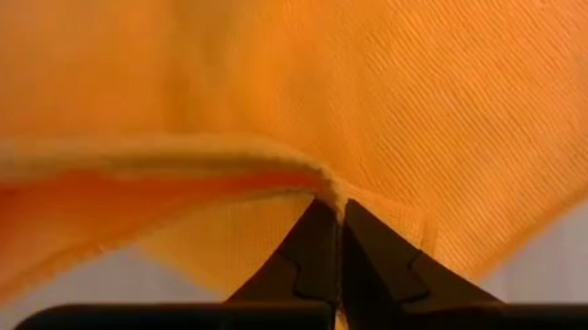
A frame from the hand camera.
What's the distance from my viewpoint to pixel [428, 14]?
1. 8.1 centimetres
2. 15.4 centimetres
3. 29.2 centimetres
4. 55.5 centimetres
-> 2
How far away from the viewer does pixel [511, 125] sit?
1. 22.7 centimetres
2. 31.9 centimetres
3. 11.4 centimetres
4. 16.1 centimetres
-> 4
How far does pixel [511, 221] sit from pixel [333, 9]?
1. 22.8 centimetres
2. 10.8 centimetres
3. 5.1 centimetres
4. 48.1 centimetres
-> 2
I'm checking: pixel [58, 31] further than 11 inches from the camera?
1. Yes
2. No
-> 2
